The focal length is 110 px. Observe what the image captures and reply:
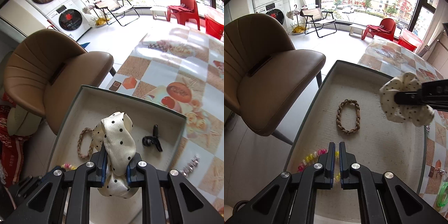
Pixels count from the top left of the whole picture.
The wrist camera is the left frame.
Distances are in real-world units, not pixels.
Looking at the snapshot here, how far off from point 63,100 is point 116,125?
459 mm

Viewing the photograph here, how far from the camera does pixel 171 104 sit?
6.64 inches

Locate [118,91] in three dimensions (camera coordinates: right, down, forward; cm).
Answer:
(1.4, -4.2, 21.9)

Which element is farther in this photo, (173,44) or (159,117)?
(173,44)

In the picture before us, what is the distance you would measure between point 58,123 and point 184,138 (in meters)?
0.47

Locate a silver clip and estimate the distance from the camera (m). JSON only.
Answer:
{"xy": [190, 165], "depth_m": 0.121}

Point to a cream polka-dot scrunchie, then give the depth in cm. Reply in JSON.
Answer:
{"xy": [118, 138], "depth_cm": 8.8}

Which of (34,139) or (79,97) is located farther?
(34,139)

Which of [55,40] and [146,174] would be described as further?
[55,40]

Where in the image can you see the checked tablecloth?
(212, 103)

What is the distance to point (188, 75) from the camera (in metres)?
0.17

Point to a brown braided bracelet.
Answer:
(83,145)

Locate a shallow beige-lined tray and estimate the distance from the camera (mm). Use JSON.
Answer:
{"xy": [131, 98], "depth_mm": 168}

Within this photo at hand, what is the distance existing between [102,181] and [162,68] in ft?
0.75

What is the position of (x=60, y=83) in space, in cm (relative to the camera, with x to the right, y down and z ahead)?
(-29.9, -16.7, 54.5)

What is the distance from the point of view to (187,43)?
183 mm

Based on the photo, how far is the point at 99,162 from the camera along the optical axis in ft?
0.27

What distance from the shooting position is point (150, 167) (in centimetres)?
7.1

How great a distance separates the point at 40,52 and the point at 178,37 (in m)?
0.78

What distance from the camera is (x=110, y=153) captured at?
0.278 feet

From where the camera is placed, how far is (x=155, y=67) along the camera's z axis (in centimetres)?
20.4

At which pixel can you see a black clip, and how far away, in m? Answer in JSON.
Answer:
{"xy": [152, 141], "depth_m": 0.147}

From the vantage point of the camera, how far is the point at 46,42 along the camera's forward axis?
48.0cm
